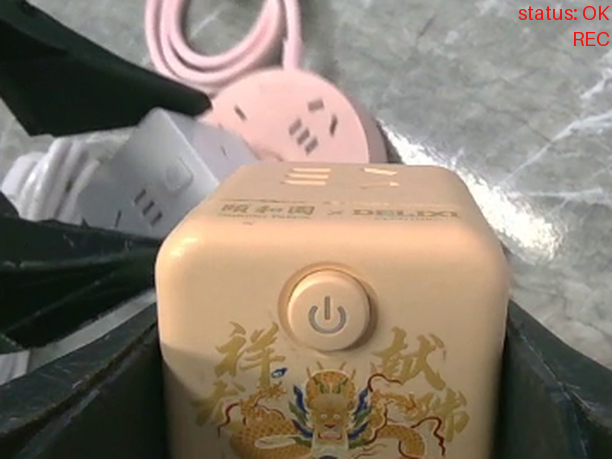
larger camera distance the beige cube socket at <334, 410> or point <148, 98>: Point <148, 98>.
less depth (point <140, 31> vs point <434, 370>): Point <434, 370>.
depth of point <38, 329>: 25.0 centimetres.
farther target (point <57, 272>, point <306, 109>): Point <306, 109>.
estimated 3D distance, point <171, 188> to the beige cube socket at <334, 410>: 18.1 centimetres.
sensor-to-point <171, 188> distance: 27.5 centimetres.
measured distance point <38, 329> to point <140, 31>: 23.4 centimetres.
